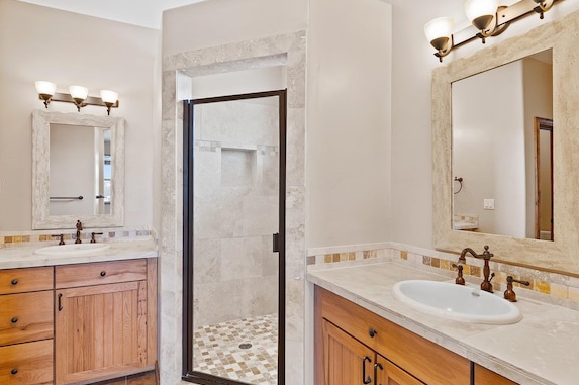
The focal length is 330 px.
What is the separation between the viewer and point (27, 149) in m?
2.59

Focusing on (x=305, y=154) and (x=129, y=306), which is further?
(x=129, y=306)

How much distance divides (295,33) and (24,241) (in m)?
2.64

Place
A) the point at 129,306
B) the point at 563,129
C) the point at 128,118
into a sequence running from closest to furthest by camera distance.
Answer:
the point at 563,129 → the point at 129,306 → the point at 128,118

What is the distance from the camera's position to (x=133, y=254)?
2418 millimetres

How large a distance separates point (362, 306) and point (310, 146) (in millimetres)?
883

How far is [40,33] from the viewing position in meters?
2.64

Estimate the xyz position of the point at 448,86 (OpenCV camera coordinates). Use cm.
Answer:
(85, -57, 177)

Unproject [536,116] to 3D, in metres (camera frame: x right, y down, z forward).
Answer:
(1.02, -0.32, 1.39)

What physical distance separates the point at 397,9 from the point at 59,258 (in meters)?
2.77

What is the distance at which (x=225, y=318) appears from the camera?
2504mm

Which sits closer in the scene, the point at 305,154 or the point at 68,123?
the point at 305,154

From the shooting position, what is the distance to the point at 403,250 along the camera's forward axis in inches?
81.1

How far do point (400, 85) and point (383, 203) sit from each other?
0.75m

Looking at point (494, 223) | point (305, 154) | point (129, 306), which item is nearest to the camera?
point (494, 223)

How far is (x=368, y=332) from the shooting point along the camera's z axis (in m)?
1.45

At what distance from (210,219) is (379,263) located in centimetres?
120

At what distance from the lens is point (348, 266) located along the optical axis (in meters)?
1.98

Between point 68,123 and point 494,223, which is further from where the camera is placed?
point 68,123

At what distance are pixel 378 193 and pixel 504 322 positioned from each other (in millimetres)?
1080

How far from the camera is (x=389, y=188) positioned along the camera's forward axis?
84.7 inches

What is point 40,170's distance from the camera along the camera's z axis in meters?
2.62

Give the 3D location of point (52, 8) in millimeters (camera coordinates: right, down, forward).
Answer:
(-1972, -1526, 2656)
